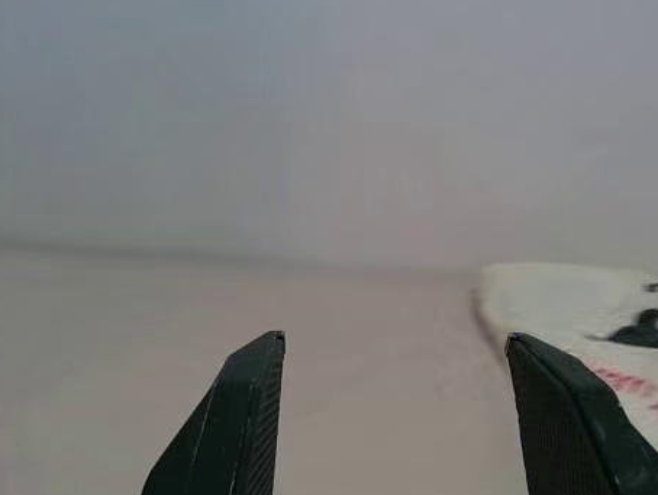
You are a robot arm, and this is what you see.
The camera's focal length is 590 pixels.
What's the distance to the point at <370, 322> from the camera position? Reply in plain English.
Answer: Its depth is about 79.9 cm.
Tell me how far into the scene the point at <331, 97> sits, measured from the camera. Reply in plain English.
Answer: 81.8 cm, roughly.
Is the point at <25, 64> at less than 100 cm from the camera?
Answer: yes
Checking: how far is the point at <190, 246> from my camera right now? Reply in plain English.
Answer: About 90.5 cm from the camera.
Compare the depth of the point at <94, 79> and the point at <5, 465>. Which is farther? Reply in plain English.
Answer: The point at <94, 79>, by depth.
